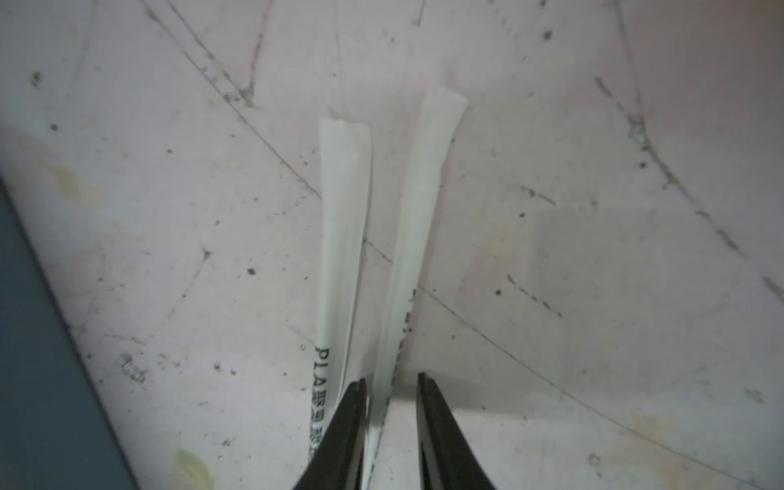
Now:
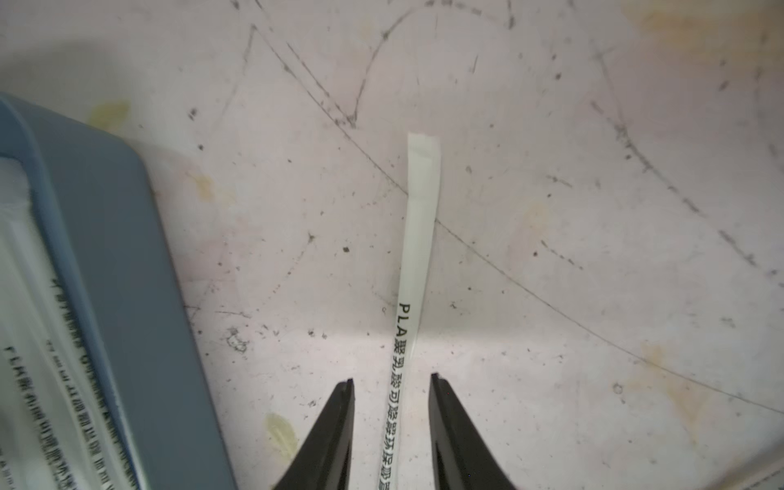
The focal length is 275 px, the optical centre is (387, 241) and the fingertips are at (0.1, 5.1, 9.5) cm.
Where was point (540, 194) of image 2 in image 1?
[509, 212]
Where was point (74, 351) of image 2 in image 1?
out of view
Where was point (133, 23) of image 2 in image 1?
out of view
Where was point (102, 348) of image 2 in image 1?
out of view
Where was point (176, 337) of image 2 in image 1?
[60, 361]
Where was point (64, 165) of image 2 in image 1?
out of view
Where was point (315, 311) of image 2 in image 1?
[220, 343]
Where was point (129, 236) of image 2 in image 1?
out of view
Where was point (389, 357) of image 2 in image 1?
[309, 404]
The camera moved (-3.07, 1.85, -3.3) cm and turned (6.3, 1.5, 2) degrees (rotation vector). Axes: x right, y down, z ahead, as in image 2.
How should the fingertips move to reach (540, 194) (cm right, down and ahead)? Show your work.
Match in image 1: (509, 212)
Lens distortion: small
Corrected for the turn = (509, 212) rotated by (-6.3, -1.5, -2) degrees = (499, 238)
Parallax in y = 238 - 194 = 44 px
Pixels from centre = 238 - 241 = -3 px
Depth = (focal length · move down - pixels from centre · move ahead) / parallax = (275 · 1.85 - (-3) · (-3.3)) / 44 = (508.75 - 9.9) / 44 = 498.85 / 44 = 11.3 cm
Right of the camera = (x - centre x) · depth / focal length = (540 - 387) · 11.3 / 275 = 6.3 cm
Down from the camera = (y - centre y) · depth / focal length = (194 - 241) · 11.3 / 275 = -1.9 cm
Offset = (right, down, depth) - fingertips = (6.3, -1.9, 11.3) - (0.1, 5.1, 9.5) = (6.2, -7.0, 1.8) cm
Between the fingers? no
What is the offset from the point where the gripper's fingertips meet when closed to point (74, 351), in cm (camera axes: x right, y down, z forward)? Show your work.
Match in image 1: out of view, so can't triangulate
Depth by eye ≈ 10.3 cm
Right of the camera ≈ -11.8 cm
Down from the camera ≈ 3.9 cm
Offset = (right, down, depth) - fingertips = (-11.8, 3.9, 10.3) - (0.1, 5.1, 9.5) = (-11.9, -1.2, 0.8) cm
Between the fingers? no
